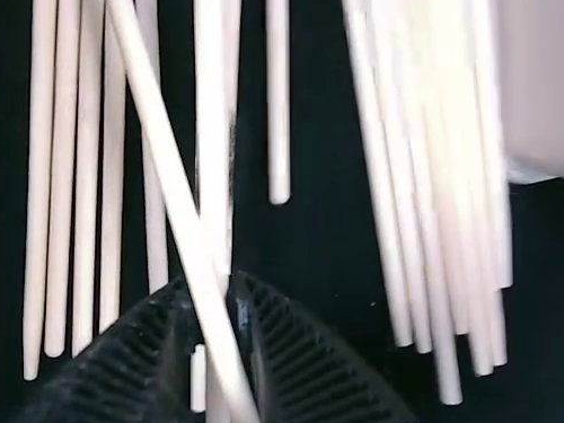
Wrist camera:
How far does the beige basket wall seen at (x=563, y=60) lie from the point of view of this shot? No need to be exact.
around 13 centimeters
Does the spot at pixel (x=103, y=410) fall at a range of less than 17 centimeters from the camera?
yep
If I'm looking through this camera, how far away is the spot at pixel (x=285, y=326)? No need to be exact.
around 11 centimeters
What distance is the spot at pixel (x=0, y=128) from the camera at? No need to be exact.
around 14 centimeters
I want to know how far the spot at pixel (x=308, y=227) is from the camera. No need to be exact.
around 16 centimeters
Which one is closer up, the spot at pixel (x=120, y=370) or the spot at pixel (x=492, y=252)?
the spot at pixel (x=120, y=370)
What's the camera's distance to the spot at pixel (x=302, y=61)? No need to be exact.
around 15 centimeters
